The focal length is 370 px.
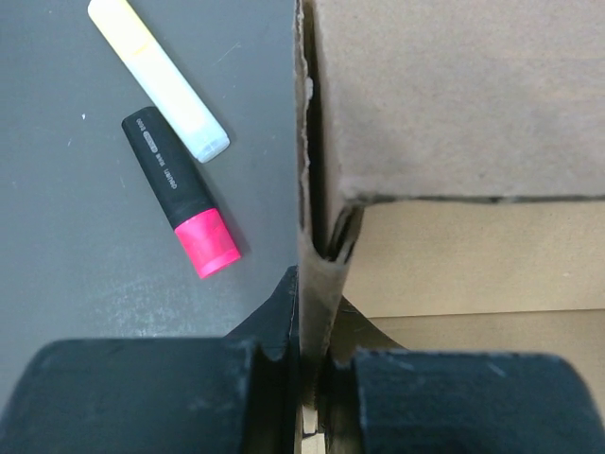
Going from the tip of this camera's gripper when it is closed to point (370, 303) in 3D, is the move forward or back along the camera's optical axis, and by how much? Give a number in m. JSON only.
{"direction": "forward", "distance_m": 0.051}

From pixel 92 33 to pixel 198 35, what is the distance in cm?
6.6

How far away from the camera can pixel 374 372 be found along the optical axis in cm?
3.2

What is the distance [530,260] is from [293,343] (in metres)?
0.142

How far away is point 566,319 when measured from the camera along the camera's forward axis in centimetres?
22.0

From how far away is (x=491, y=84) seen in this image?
6.3 centimetres

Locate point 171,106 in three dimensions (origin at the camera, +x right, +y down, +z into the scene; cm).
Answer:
(-7.9, -7.1, 21.5)

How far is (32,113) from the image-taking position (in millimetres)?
225

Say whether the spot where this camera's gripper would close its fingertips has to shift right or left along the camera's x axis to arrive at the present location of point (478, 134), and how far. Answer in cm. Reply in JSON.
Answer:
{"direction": "right", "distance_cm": 2.5}

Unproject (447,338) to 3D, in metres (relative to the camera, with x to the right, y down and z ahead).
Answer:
(0.082, 0.065, 0.216)

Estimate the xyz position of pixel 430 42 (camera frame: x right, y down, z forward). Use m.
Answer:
(0.023, -0.035, 0.069)

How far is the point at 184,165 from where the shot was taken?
212mm

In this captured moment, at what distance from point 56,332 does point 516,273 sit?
0.842 feet

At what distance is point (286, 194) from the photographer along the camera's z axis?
0.224 metres

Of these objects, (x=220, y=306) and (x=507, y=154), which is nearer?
(x=507, y=154)

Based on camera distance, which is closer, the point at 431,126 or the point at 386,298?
the point at 431,126

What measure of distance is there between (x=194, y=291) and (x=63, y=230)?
8.7 cm

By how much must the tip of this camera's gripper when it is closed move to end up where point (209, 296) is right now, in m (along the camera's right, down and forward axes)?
(-0.059, 0.022, 0.069)

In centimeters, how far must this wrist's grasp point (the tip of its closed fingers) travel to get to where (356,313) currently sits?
5.6

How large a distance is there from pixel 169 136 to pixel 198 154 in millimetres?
19

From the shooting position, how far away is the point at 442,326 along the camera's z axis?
21.8 centimetres

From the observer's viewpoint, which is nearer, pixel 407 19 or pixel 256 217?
pixel 407 19

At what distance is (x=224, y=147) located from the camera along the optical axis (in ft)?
0.724

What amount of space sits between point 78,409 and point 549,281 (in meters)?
0.214

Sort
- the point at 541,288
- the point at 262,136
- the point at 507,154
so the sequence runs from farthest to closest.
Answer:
the point at 262,136 > the point at 541,288 > the point at 507,154

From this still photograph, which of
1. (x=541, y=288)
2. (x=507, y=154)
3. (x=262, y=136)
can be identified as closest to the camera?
(x=507, y=154)

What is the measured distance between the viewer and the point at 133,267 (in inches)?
8.63
